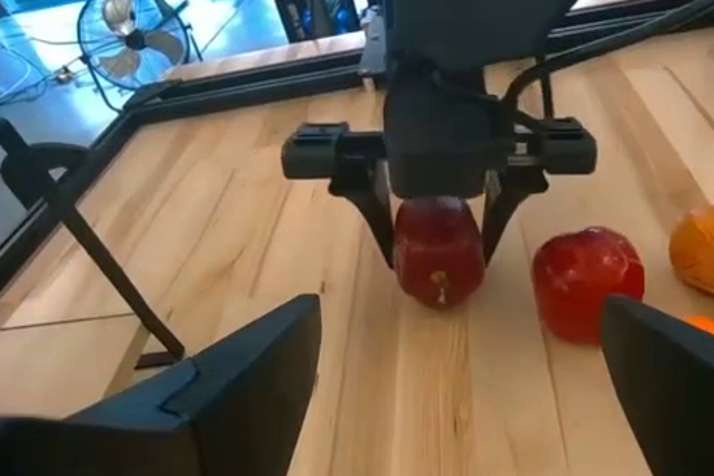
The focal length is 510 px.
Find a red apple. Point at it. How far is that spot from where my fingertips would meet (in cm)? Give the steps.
Where the fingertips would meet: at (470, 318), depth ≈ 11.0 cm
Red apple: at (587, 269), depth ≈ 27.0 cm
Forward = object depth - fingertip depth = 27.0 - 11.0 = 16.0 cm
Right of the fingertips ≈ 7.8 cm
Down from the fingertips ≈ 0.2 cm
Distance = √(forward² + right² + down²) = √(16.0² + 7.8² + 0.2²) = 17.8 cm
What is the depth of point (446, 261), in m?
0.310
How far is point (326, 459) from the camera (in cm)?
27.2
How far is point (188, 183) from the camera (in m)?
0.524
